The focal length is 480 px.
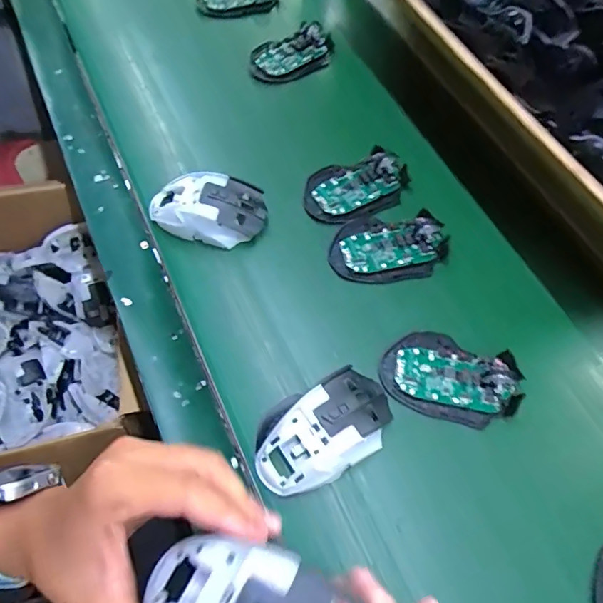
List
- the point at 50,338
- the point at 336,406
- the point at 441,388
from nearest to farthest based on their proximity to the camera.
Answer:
the point at 336,406
the point at 441,388
the point at 50,338

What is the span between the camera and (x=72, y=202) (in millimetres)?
687

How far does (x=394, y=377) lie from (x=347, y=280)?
0.10 metres

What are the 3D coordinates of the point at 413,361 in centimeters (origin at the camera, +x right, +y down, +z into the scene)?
(9.6, 5.1, 41.7)

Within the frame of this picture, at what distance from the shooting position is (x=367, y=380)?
0.40m

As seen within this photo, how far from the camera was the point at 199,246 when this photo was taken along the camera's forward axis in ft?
1.56

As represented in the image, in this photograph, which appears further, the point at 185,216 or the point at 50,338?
the point at 50,338

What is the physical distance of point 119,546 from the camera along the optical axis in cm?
24.5

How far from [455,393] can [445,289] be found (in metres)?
0.10

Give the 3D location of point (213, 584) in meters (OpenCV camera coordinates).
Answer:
(-0.041, 0.133, 0.227)

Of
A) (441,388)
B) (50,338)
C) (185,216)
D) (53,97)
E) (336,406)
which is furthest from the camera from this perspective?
(50,338)

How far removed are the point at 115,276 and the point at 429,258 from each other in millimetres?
300

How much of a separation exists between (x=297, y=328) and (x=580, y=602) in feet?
1.27

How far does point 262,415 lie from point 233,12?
0.53 metres

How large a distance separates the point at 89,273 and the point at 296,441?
479 mm

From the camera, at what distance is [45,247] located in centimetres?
71.7

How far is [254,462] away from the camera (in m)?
0.38

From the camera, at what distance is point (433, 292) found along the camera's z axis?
45.8cm

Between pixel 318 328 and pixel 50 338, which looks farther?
pixel 50 338

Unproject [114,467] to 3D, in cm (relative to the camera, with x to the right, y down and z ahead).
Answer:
(-9.6, 8.6, 24.9)

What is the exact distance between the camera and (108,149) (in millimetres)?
513

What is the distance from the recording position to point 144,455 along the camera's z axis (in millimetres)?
261

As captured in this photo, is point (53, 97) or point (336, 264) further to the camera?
point (53, 97)
